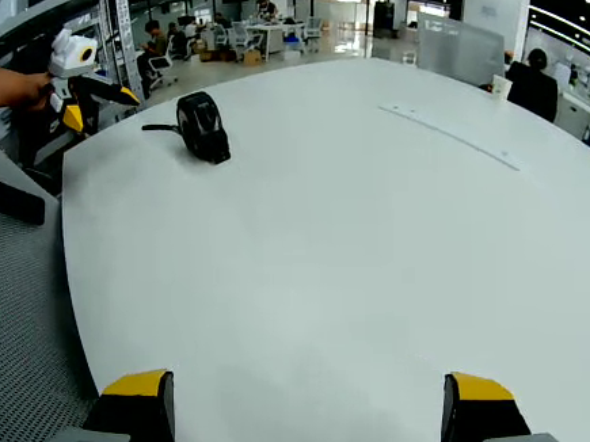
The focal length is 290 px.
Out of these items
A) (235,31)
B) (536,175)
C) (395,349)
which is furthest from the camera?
(235,31)

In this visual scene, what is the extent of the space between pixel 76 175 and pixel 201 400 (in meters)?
0.44

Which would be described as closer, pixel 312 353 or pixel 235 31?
pixel 312 353

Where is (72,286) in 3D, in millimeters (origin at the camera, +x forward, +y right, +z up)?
(220, -226, -63)

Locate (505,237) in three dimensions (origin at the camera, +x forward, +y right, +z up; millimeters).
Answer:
(247, 224, -16)

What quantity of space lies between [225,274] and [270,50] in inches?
185.91

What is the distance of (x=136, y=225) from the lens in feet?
0.92

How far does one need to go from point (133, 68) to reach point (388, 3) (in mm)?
5648

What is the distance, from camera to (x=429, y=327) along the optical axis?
0.611 ft

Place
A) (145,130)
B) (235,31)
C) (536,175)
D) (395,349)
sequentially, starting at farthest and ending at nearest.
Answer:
(235,31)
(145,130)
(536,175)
(395,349)

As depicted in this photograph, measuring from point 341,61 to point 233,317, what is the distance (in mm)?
883

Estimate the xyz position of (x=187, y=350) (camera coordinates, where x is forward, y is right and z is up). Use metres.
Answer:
(0.181, -0.078, -0.092)

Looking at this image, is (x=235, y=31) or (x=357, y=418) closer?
(x=357, y=418)

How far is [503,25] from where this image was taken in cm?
261.8

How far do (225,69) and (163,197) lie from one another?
425.5 cm

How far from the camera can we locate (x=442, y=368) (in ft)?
0.53

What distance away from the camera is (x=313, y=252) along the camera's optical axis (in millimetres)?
246

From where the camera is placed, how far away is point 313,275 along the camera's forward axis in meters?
0.23

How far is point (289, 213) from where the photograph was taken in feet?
0.93

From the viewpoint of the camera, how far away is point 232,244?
0.26 metres

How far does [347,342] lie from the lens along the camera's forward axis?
184 mm

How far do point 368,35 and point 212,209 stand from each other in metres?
5.77

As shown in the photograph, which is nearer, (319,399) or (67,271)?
(319,399)
